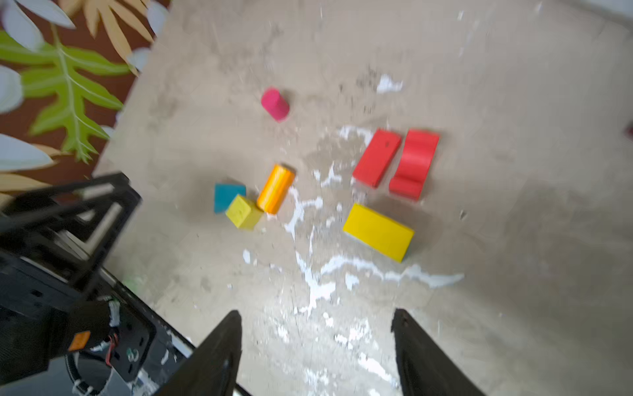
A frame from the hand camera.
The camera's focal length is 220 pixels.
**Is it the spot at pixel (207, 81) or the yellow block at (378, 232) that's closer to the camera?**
Measured from the camera, the closer of the spot at pixel (207, 81) and the yellow block at (378, 232) is the yellow block at (378, 232).

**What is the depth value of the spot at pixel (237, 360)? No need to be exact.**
The spot at pixel (237, 360) sits 9 centimetres from the camera.

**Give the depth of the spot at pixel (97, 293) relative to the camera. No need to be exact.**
The camera sees the spot at pixel (97, 293) at a depth of 37 centimetres.

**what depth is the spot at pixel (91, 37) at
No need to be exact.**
From where the picture was taken, the spot at pixel (91, 37) is about 47 centimetres away.

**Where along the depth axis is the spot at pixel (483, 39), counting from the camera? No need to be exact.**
Measured from the camera, the spot at pixel (483, 39) is 25 centimetres away.

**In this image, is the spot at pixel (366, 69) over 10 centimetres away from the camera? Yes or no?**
yes

